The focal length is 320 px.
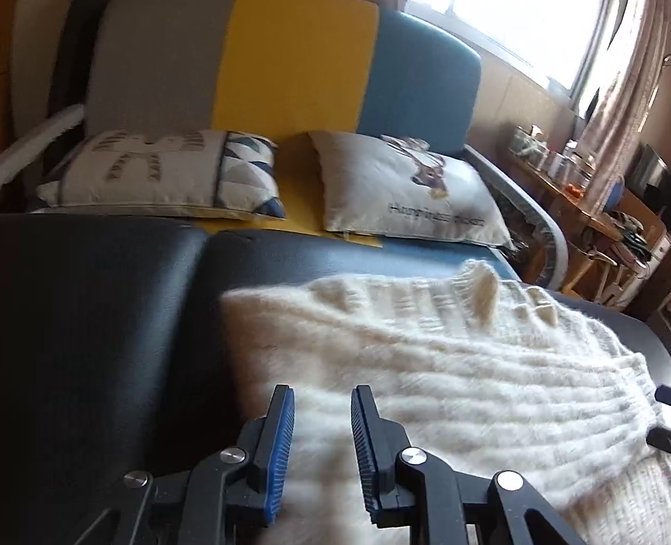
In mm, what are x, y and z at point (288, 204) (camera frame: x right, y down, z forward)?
(-101, -151, 692)

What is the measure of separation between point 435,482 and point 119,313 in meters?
0.199

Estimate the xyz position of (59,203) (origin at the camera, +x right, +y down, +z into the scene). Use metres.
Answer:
(-0.516, -0.152, 0.432)

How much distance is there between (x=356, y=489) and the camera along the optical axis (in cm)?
10.3

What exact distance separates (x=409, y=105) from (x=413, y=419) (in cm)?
89.2

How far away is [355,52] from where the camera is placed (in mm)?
705

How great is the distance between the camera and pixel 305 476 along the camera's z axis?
0.102m

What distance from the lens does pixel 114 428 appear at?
0.393 feet

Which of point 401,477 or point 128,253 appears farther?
point 128,253

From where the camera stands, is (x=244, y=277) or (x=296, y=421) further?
(x=244, y=277)

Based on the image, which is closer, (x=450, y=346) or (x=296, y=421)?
(x=296, y=421)

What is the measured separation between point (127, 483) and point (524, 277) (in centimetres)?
135.7

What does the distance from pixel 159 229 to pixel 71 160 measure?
1.539ft

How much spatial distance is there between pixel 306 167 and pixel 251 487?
2.770 feet

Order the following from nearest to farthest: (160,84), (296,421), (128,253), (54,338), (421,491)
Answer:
1. (421,491)
2. (296,421)
3. (54,338)
4. (128,253)
5. (160,84)

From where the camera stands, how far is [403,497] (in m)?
0.065

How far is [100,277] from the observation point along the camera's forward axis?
0.619ft

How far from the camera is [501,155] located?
1.248 meters

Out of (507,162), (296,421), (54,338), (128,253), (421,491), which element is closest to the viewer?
(421,491)

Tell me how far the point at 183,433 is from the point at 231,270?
0.413ft

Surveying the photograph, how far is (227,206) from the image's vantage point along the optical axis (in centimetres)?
54.7

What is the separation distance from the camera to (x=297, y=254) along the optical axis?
0.849 feet

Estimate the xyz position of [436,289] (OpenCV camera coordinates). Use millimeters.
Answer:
(77, 12, 237)
